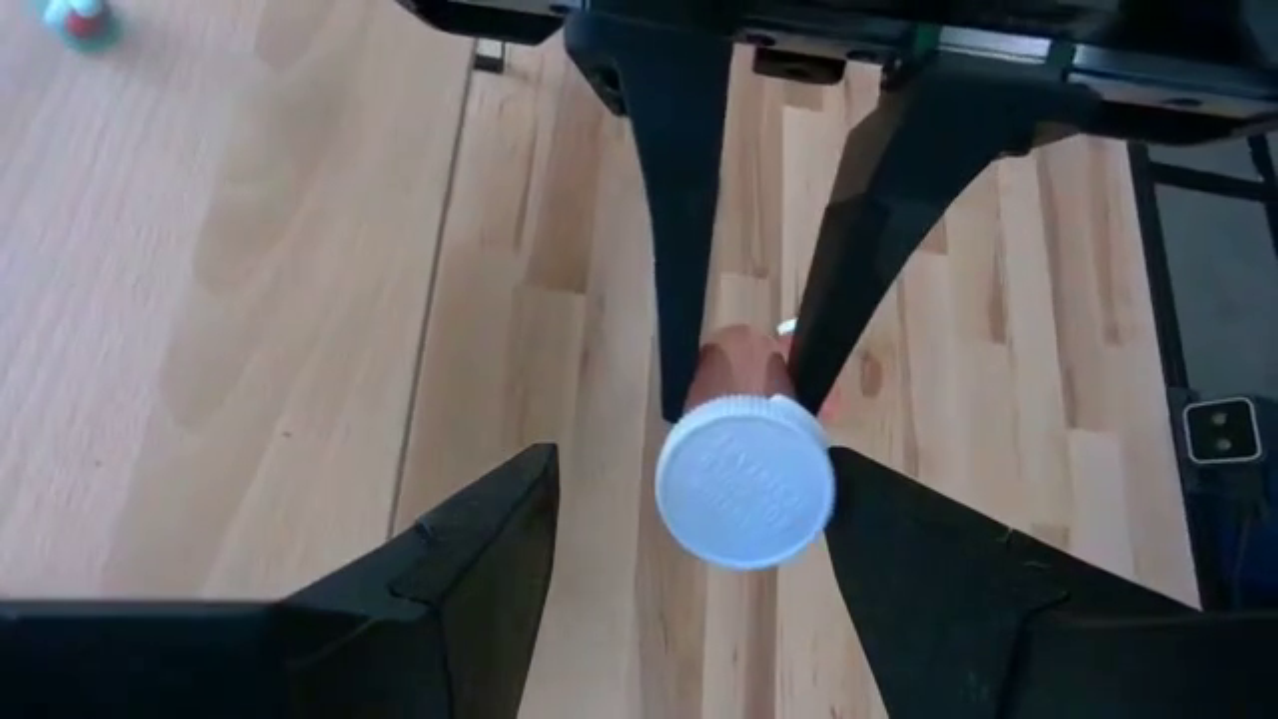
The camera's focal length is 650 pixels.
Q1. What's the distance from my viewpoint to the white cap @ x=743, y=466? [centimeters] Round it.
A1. 9 centimetres

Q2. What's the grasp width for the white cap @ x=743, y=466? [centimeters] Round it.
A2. 3 centimetres

